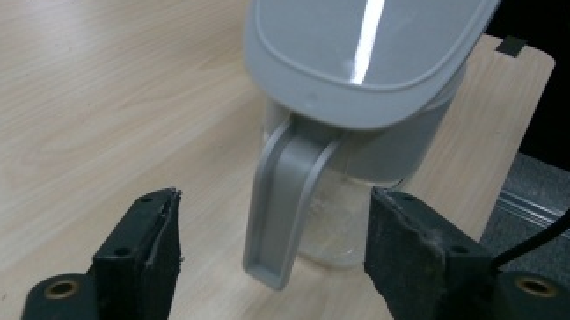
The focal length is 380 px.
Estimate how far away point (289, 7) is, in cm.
14.9
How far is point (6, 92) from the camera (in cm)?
30.8
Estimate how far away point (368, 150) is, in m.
0.149
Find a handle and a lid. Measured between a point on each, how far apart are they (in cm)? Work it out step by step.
Handle: at (305, 141), depth ~ 14.4 cm
Lid: at (359, 43), depth ~ 13.8 cm
Gap across the image ~ 4.0 cm
Depth gap = 14.4 - 13.8 = 0.6 cm
Total distance = sqrt(gap across the image**2 + depth gap**2) = sqrt(4.0**2 + 0.6**2) = 4.0 cm
